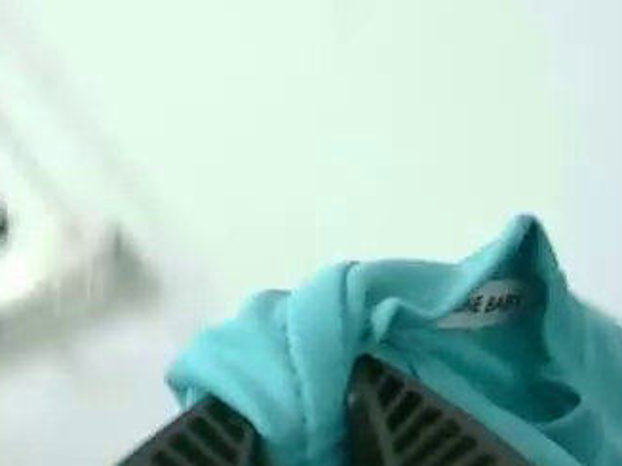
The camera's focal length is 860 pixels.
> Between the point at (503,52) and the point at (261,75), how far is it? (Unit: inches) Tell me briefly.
5.3 inches or so.
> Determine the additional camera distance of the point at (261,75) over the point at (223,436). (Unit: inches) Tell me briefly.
Roughly 14.5 inches farther from the camera.
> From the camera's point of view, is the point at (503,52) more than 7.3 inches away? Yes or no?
Yes
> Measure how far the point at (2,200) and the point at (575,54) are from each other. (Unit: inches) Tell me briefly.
Somewhere around 14.2 inches.
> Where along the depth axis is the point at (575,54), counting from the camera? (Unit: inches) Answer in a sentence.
I'd estimate 17.2 inches.
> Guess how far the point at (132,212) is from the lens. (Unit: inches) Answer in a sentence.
It's about 21.5 inches away.
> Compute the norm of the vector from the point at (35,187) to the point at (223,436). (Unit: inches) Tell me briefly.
~18.6 inches
